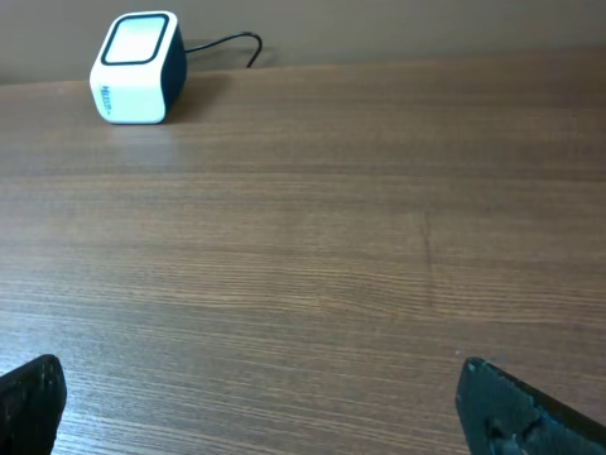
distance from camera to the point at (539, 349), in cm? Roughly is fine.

About 26 cm.

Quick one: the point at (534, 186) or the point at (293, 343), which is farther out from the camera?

The point at (534, 186) is deeper.

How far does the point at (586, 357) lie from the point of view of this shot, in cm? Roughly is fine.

25 cm, roughly.

